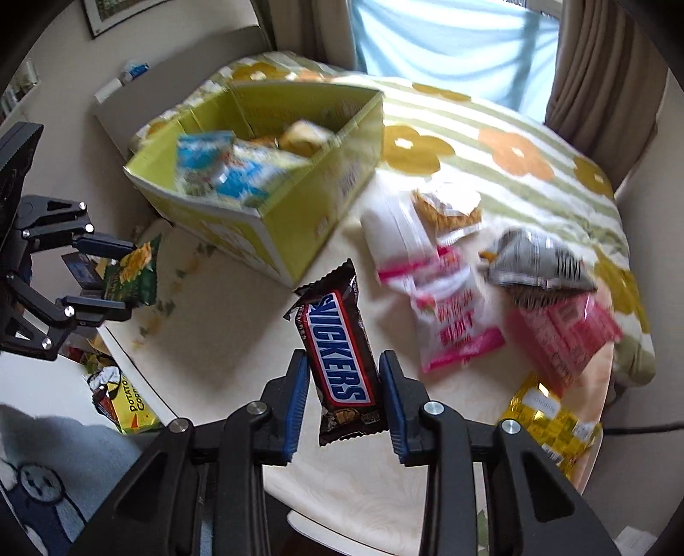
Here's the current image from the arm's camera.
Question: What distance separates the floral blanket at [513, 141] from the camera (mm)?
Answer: Approx. 645 mm

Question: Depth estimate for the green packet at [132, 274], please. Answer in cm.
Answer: Approx. 14.2 cm

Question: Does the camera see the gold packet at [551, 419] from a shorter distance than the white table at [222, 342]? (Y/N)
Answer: Y

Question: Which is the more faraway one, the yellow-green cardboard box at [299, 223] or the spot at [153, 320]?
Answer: The spot at [153, 320]

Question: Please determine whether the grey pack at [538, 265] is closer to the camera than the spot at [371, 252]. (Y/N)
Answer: Y

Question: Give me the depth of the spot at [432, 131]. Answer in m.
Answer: Approx. 0.682 m

